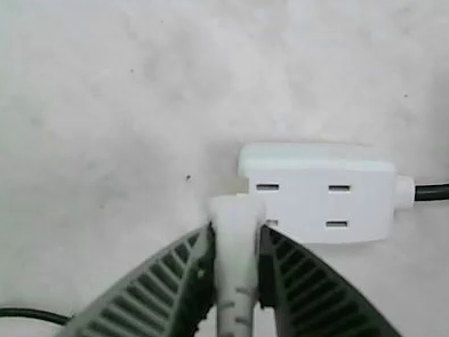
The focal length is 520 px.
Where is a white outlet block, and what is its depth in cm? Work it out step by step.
Position in the image: (327, 193)
Edge pixels: (249, 193), (413, 193)
Span in pixels = 413 − 249 = 164 px
Actual span ≈ 5.0 cm
Distance from the camera = focal length × actual span ÷ span in pixels = 520 × 5.0 ÷ 164 = 15.9 cm
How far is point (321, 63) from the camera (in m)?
0.143
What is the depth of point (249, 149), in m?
0.154
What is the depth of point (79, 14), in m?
0.143
